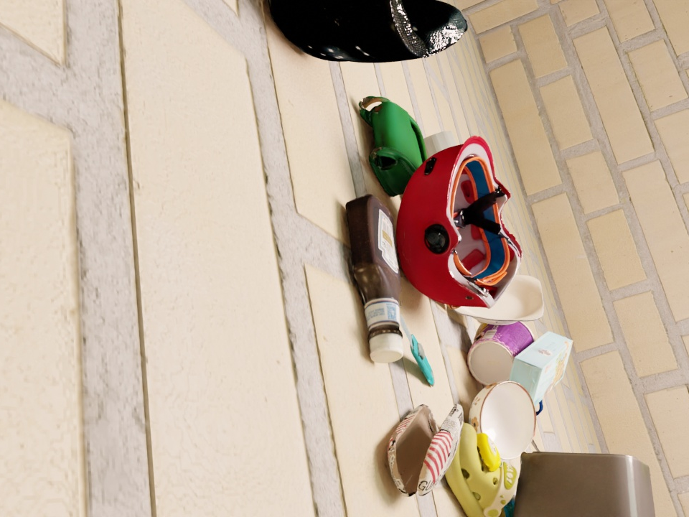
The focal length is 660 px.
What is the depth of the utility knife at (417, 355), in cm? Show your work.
Opposite edges: (402, 316), (433, 386)
Physical span across the view ≈ 9.1 cm
Span in pixels = √((433 - 402)² + (386 - 316)²) = 77 px
Distance = focal length · physical span / span in pixels = 660 · 9.1 / 77 = 78.0 cm
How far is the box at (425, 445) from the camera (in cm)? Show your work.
Opposite edges: (423, 404), (423, 495)
Physical span across the view ≈ 9.8 cm
Span in pixels = 495 - 404 = 91 px
Distance = focal length · physical span / span in pixels = 660 · 9.8 / 91 = 71.1 cm
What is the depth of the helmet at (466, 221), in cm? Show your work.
Opposite edges: (470, 136), (469, 307)
Physical span across the view ≈ 24.0 cm
Span in pixels = √((470 - 469)² + (307 - 136)²) = 171 px
Distance = focal length · physical span / span in pixels = 660 · 24.0 / 171 = 92.6 cm
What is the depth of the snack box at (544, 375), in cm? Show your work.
Opposite edges: (572, 340), (532, 401)
Physical span across the view ≈ 12.1 cm
Span in pixels = √((572 - 532)² + (401 - 340)²) = 73 px
Distance = focal length · physical span / span in pixels = 660 · 12.1 / 73 = 109.4 cm
